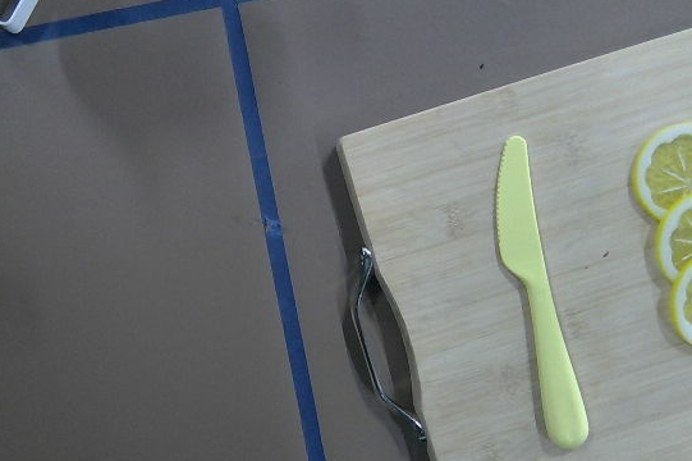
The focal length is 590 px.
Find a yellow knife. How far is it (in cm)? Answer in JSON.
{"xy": [517, 227], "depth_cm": 33.1}
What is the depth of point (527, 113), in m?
0.333
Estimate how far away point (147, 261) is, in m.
0.346
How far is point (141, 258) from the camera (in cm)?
34.6
